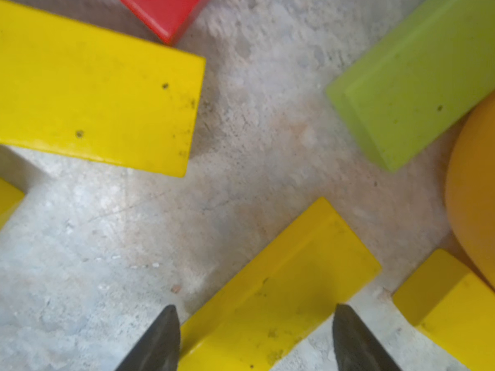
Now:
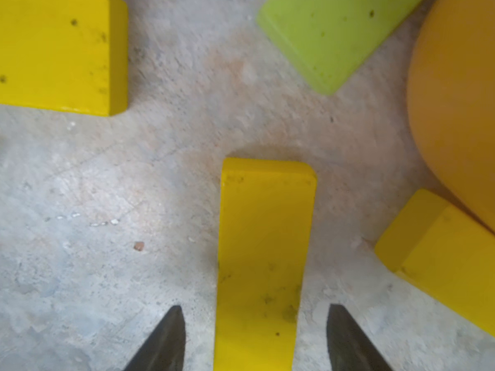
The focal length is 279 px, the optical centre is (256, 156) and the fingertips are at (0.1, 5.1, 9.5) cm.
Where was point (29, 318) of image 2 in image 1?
[48, 355]
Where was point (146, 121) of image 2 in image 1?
[203, 172]
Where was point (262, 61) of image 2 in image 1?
[323, 127]
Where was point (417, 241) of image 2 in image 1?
[439, 300]
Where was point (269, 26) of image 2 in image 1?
[349, 107]
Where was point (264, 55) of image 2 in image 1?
[326, 121]
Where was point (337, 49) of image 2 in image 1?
[405, 135]
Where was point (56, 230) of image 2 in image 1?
[93, 271]
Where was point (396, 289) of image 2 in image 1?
[404, 332]
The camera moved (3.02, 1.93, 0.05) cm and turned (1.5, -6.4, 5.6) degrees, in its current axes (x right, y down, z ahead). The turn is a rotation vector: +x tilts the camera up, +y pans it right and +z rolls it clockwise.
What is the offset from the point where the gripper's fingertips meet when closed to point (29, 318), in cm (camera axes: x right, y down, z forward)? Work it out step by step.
In image 1: (48, 355)
Lens distortion: small
Corrected for the turn = (48, 355) rotated by (-1.5, 6.4, -5.6) degrees = (109, 369)
Parallax in x = 109 - 29 = 80 px
Pixels from centre = 109 - 256 = -147 px
Depth = (focal length · move right - pixels from centre · move ahead) / parallax = (279 · 3.02 - (-147) · 0.05) / 80 = (842.58 - (-7.35)) / 80 = 849.93 / 80 = 10.6 cm
Right of the camera ≈ -8.7 cm
Down from the camera ≈ 5.7 cm
From the fingertips = (right, down, depth) - fingertips = (-8.7, 5.7, 10.6) - (0.1, 5.1, 9.5) = (-8.8, 0.6, 1.1) cm
Between the fingers? no
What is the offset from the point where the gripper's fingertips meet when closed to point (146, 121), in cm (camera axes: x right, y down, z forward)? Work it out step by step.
In image 1: (203, 172)
Lens distortion: small
Corrected for the turn = (203, 172) rotated by (-1.5, 6.4, -5.6) degrees = (237, 183)
Parallax in x = 237 - 146 = 91 px
Pixels from centre = 237 - 256 = -19 px
Depth = (focal length · move right - pixels from centre · move ahead) / parallax = (279 · 3.02 - (-19) · 0.05) / 91 = (842.58 - (-0.95)) / 91 = 843.53 / 91 = 9.3 cm
Right of the camera = (x - centre x) · depth / focal length = (146 - 256) · 9.3 / 279 = -3.7 cm
Down from the camera = (y - centre y) · depth / focal length = (121 - 156) · 9.3 / 279 = -1.2 cm
From the fingertips = (right, down, depth) - fingertips = (-3.7, -1.2, 9.3) - (0.1, 5.1, 9.5) = (-3.8, -6.3, -0.2) cm
Between the fingers? no
